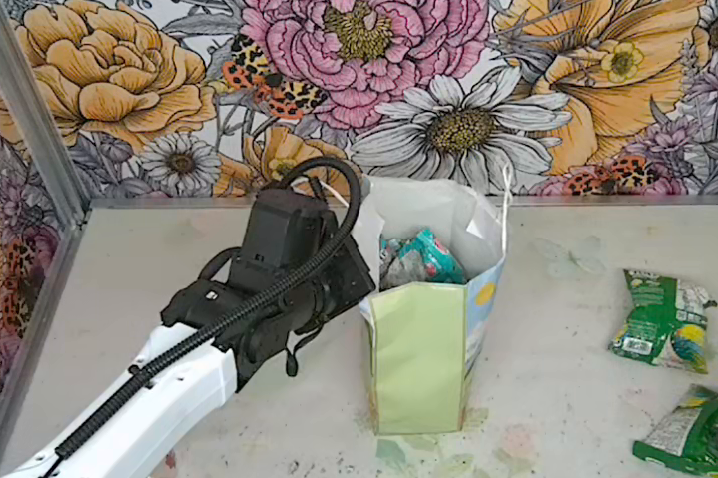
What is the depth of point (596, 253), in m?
1.182
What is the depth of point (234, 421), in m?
0.985
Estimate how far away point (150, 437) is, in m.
0.503
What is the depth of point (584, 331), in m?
1.085
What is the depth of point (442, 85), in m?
1.108
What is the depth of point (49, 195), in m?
1.212
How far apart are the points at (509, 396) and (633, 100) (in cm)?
47.8
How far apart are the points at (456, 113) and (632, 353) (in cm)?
43.7
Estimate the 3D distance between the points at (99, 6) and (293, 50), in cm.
25.9
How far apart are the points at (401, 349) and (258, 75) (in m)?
0.495
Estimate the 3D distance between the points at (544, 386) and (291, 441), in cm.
34.3
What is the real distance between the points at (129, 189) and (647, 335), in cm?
85.0
